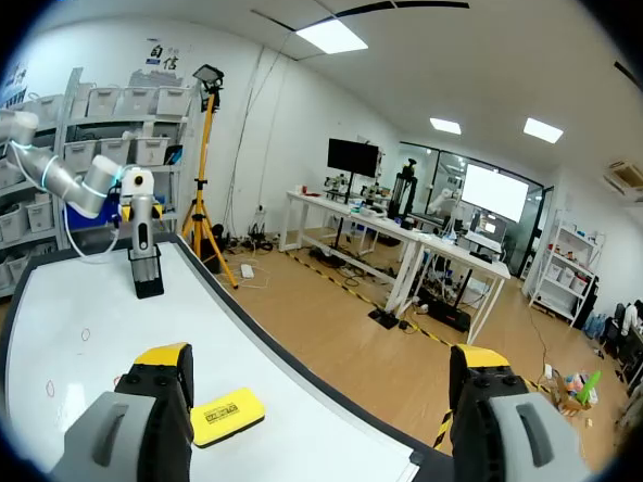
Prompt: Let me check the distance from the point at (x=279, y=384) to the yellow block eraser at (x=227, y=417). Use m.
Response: 0.110 m

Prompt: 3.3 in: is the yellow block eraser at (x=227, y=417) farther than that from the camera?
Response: Yes

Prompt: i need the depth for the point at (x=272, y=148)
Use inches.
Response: 111.6 in

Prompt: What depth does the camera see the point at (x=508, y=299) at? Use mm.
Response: 2574 mm

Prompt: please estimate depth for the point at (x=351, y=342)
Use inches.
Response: 59.3 in

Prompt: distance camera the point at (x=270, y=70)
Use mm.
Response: 2336 mm

